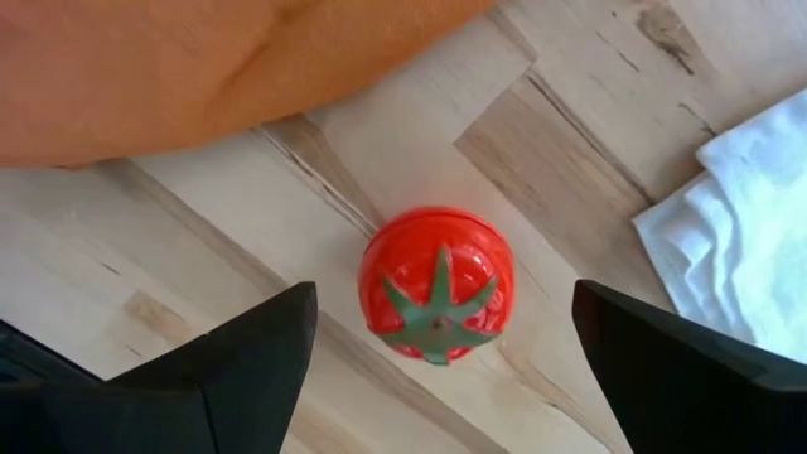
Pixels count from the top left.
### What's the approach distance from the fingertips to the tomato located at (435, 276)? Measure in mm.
12

